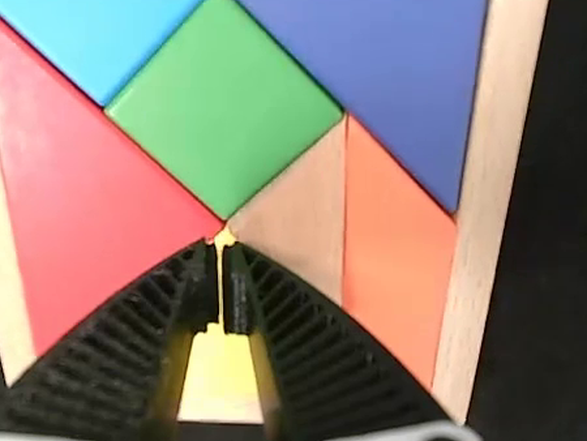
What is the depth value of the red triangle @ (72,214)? Approx. 5 inches.
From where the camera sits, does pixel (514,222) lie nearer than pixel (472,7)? No.
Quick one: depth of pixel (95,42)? Approx. 5 inches.
